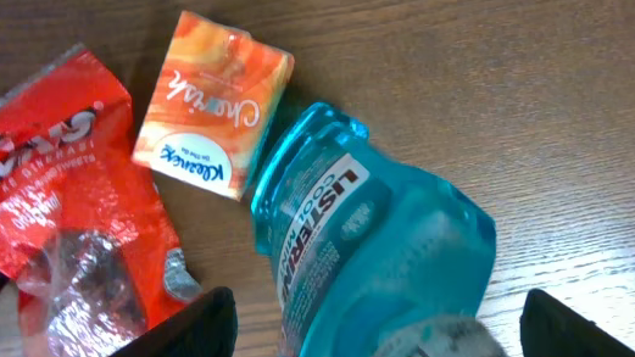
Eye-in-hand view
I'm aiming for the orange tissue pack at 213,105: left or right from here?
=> left
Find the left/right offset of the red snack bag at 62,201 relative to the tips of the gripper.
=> left by 5.6 inches
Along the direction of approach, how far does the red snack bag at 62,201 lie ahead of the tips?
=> 3.3 inches
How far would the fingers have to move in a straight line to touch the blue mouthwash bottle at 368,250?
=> 0.6 inches
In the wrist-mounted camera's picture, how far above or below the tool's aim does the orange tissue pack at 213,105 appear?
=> up by 0.7 inches
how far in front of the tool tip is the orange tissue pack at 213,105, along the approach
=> 4.3 inches
